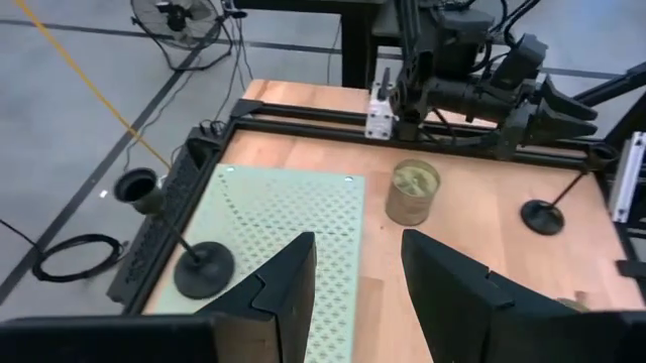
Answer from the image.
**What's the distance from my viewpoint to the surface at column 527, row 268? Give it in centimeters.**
51.7 centimeters

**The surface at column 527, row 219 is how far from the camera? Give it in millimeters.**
567 millimeters

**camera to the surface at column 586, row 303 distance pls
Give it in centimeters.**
48.3 centimeters

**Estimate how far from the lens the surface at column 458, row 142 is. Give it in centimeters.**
66.2 centimeters

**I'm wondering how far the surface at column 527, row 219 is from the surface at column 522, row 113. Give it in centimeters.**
27.3 centimeters

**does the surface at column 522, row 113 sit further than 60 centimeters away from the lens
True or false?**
false

